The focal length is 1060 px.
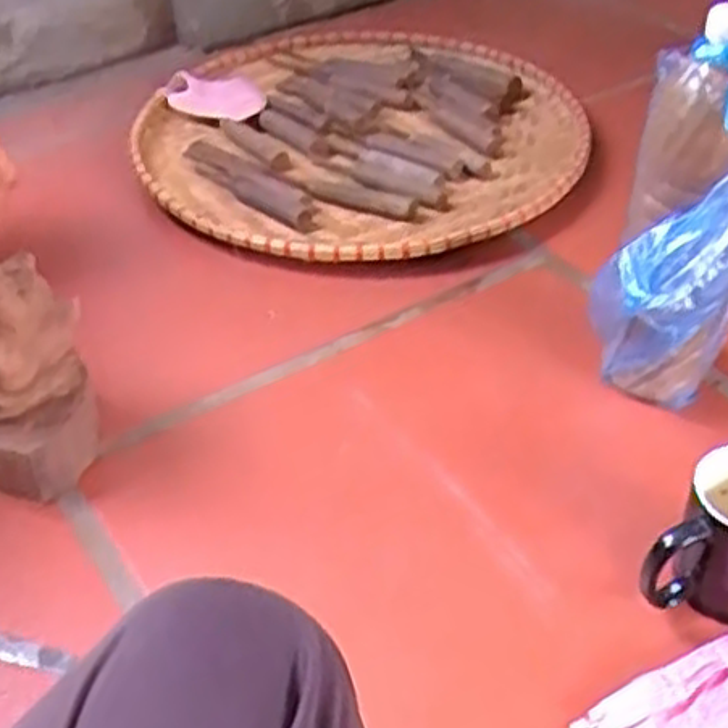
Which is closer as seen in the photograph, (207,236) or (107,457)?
(107,457)

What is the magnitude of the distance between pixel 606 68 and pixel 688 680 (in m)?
1.083

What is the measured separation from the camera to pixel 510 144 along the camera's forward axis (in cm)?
124.8

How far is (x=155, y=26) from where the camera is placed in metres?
1.459

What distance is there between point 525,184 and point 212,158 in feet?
1.225

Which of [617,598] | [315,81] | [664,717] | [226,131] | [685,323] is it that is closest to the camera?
[664,717]

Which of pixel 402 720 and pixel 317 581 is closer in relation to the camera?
pixel 402 720

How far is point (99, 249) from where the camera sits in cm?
104.2

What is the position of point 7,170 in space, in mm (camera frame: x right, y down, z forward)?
(-242, -132, 728)

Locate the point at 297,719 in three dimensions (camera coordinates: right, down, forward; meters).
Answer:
(-0.028, 0.148, 0.449)

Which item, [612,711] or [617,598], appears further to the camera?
[617,598]

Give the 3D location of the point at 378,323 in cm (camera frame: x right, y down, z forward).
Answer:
(1.4, -3.8, 100.6)

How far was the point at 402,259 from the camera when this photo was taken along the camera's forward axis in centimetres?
104.2

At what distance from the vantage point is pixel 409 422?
2.964 feet

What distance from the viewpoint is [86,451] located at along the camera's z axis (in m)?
0.852

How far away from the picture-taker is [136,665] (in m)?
0.458

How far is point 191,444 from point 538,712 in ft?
1.149

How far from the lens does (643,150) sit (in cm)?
78.4

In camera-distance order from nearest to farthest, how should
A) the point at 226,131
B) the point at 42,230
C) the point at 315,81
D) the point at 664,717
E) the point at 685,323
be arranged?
1. the point at 664,717
2. the point at 685,323
3. the point at 42,230
4. the point at 226,131
5. the point at 315,81

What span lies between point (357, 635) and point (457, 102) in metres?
0.792

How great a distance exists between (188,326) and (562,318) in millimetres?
353

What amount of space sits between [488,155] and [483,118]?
0.098m

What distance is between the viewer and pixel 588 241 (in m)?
1.119
